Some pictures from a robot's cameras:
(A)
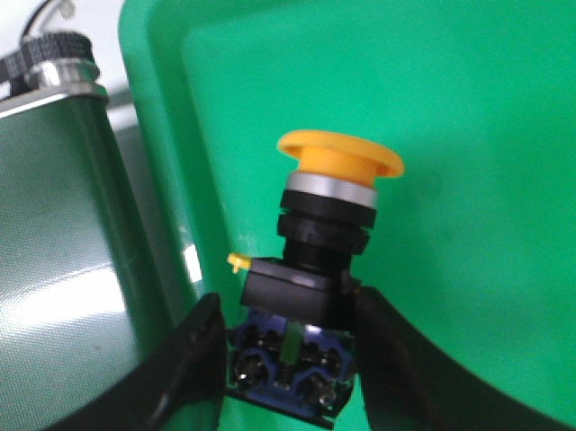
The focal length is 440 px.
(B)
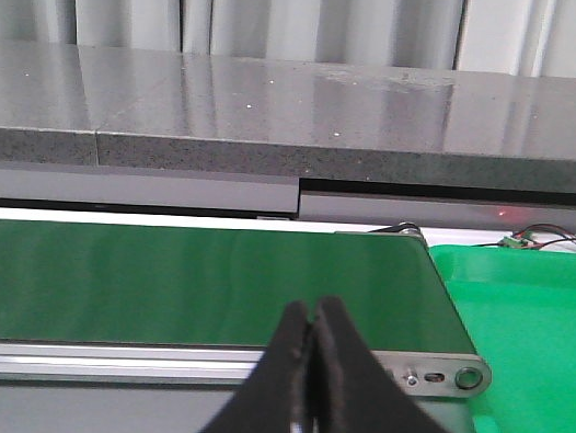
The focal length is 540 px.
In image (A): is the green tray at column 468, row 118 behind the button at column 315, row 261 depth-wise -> yes
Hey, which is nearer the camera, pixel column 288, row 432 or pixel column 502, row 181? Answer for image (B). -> pixel column 288, row 432
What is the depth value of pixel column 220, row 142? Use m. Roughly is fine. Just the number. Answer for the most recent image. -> 0.59
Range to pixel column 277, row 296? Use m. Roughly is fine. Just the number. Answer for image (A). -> 0.11
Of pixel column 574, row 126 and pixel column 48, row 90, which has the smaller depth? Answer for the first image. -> pixel column 48, row 90
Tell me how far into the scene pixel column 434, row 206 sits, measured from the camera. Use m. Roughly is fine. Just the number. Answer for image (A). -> 0.24
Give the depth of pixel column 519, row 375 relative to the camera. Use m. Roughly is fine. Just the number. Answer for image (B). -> 0.40
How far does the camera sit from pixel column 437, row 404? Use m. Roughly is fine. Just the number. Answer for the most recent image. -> 0.33
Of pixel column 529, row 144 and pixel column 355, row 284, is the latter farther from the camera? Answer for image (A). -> no
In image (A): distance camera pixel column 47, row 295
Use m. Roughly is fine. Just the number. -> 0.17
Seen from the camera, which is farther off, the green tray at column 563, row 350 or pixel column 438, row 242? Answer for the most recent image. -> pixel column 438, row 242
